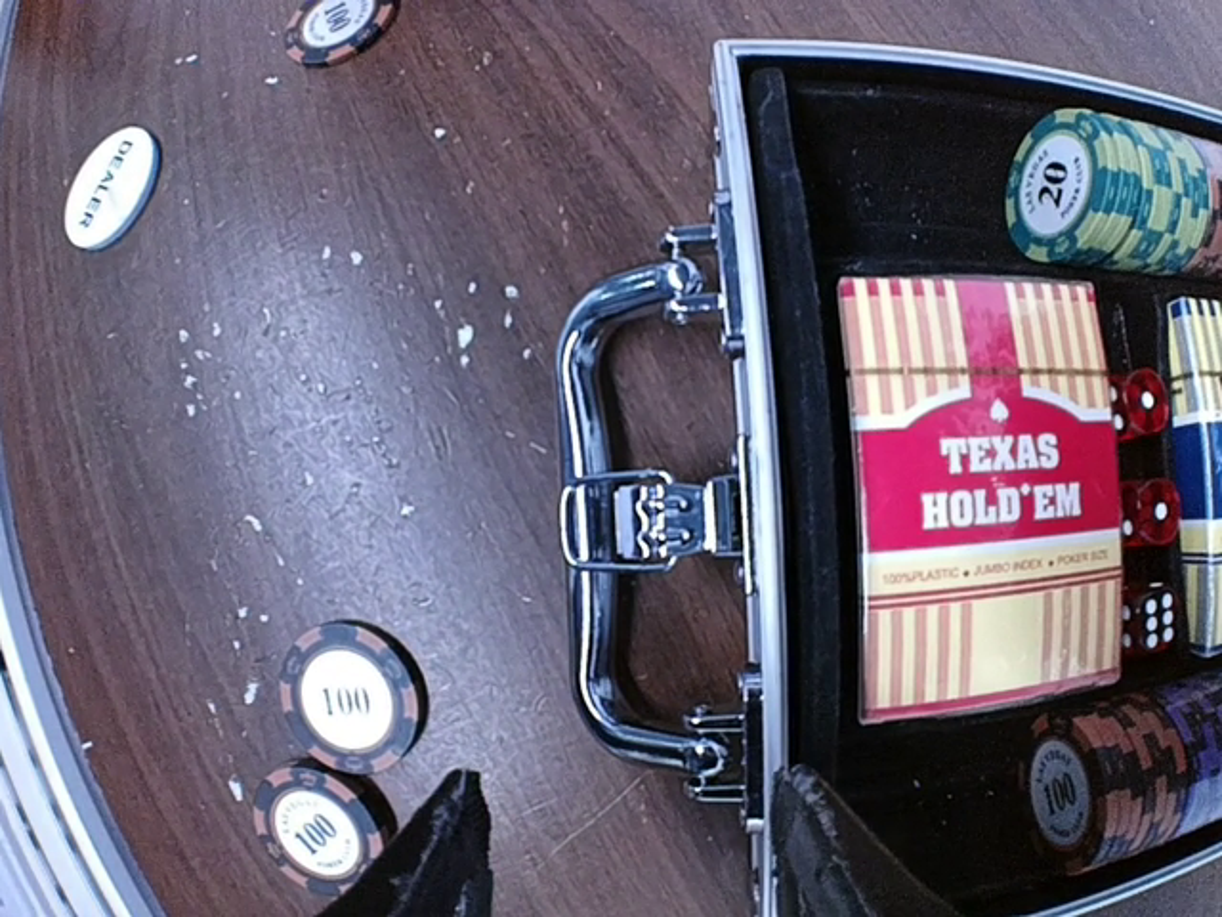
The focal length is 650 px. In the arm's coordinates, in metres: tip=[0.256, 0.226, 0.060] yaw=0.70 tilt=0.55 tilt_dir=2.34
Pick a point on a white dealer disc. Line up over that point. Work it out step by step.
White dealer disc: at (107, 195)
Where the gripper would land: (638, 742)
Error right in the picture ≈ -0.181 m
Error up in the picture ≈ 0.156 m
Picture right, in the arm's axes = (cos(yaw), sin(yaw)) = (cos(0.70), sin(0.70)) = (0.765, 0.644)
Picture up, in the arm's axes = (-sin(yaw), cos(yaw)) = (-0.644, 0.765)
Move = error right × picture right + error up × picture up = -0.181 × (0.765, 0.644) + 0.156 × (-0.644, 0.765) = (-0.239, 0.003) m
New position = tip + move = (0.256, 0.226) + (-0.239, 0.003) = (0.017, 0.229) m
Length of the move = √((-0.239)² + 0.003²) = 0.239 m
Lined up already (within 0.02 m)? 0.239 ≥ 0.02, so no
